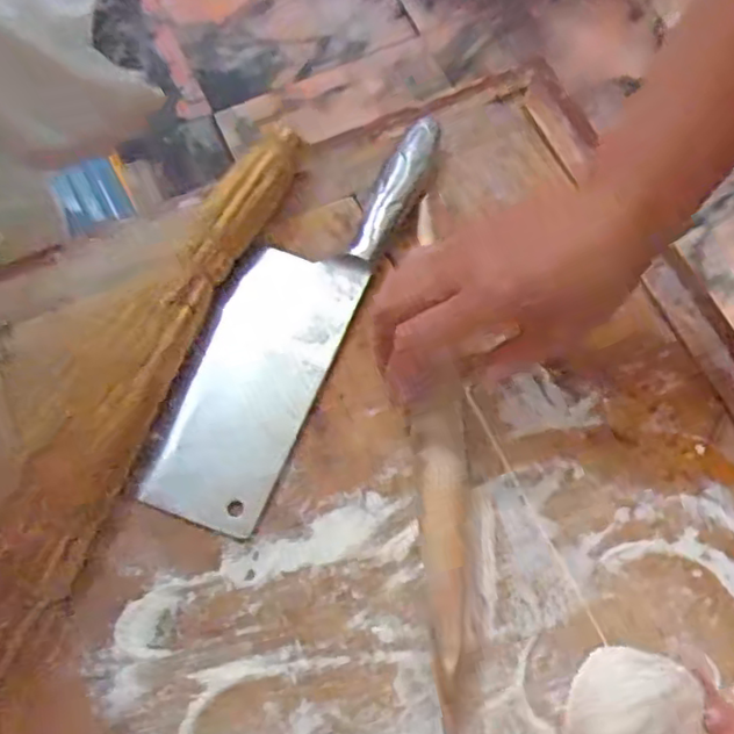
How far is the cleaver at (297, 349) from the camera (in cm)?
46.7
